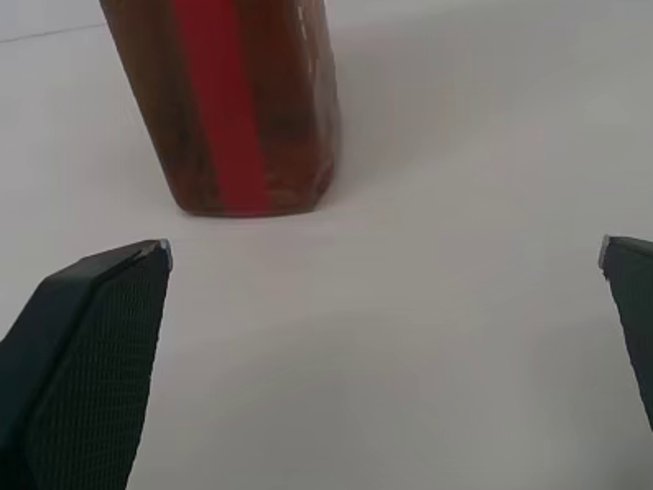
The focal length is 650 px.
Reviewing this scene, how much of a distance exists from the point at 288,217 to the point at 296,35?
0.166 feet

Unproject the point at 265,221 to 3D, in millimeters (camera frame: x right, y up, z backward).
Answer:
(-16, 6, -176)

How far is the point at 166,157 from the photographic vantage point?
16.4 cm

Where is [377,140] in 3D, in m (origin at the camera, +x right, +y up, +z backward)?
(0.015, 0.030, -0.189)

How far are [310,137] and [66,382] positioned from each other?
4.12 inches

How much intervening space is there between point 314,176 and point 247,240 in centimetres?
2.4

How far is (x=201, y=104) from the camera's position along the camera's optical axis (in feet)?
0.498

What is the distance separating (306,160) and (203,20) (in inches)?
1.71

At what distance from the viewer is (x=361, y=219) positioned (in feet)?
0.555

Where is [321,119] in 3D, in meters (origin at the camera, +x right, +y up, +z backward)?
(-0.001, 0.032, -0.162)

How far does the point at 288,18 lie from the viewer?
0.458 ft

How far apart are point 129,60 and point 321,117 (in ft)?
0.156

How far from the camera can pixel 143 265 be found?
9.0cm

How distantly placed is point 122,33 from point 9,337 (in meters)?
0.095

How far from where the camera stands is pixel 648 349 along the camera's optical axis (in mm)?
88

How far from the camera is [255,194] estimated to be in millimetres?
172

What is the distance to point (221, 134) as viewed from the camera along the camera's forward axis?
0.517 feet

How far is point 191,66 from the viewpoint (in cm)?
14.5
